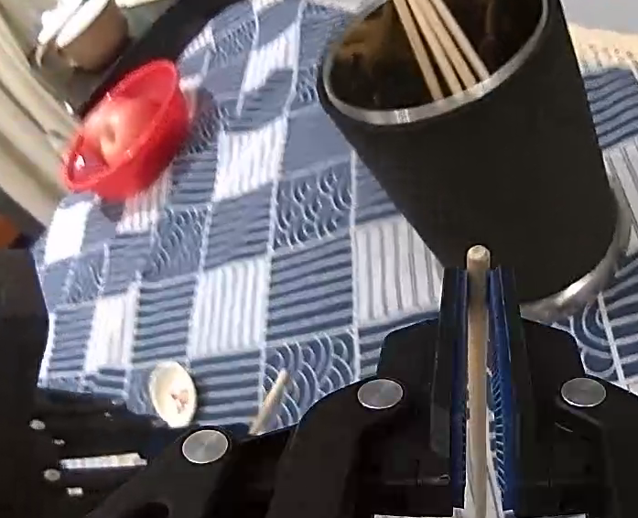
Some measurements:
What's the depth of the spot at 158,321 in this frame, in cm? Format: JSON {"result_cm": 46.9}
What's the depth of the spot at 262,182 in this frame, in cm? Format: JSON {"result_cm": 48.6}
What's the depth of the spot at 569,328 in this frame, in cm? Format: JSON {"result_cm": 28.0}
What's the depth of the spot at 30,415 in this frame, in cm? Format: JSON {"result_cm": 17.4}
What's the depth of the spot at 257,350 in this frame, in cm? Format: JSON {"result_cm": 39.5}
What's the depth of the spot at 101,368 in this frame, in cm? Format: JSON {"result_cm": 48.2}
